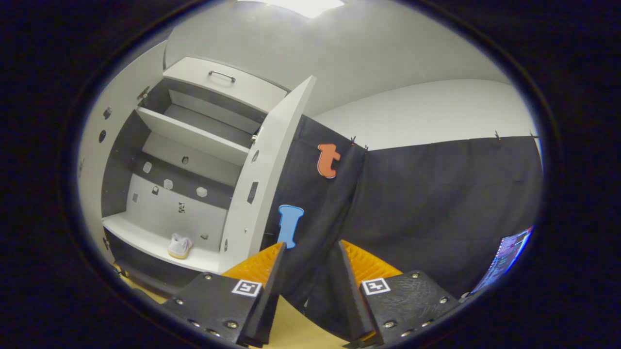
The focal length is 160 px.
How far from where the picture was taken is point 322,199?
1030 millimetres

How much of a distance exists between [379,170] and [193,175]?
1.161 metres

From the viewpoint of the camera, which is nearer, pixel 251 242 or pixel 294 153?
pixel 251 242

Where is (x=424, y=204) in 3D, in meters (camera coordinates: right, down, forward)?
(0.650, 0.172, 0.720)

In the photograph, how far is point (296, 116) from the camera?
0.793 feet

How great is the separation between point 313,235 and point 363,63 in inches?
82.20

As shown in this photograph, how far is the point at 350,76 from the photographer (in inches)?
62.32

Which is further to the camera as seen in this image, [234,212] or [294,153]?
[294,153]

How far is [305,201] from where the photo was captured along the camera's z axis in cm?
95.9

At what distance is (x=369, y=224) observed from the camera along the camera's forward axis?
0.927 metres

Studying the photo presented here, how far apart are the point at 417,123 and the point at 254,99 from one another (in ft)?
4.662

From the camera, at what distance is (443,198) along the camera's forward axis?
2.107ft

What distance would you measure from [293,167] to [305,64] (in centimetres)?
159.9

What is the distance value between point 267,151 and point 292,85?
220.7 cm

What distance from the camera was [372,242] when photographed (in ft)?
2.751

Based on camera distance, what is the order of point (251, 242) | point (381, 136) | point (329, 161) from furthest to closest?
point (381, 136), point (329, 161), point (251, 242)

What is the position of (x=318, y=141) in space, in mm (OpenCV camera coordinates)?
(45, -294, 1081)

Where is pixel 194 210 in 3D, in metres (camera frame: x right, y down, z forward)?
(-0.504, 0.159, 0.521)

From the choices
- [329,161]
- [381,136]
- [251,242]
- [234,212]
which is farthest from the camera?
[381,136]

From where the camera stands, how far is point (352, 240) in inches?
37.19

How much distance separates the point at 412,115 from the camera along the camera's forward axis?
4.024 ft

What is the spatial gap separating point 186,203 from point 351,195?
1.037m

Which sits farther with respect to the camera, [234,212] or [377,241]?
[377,241]
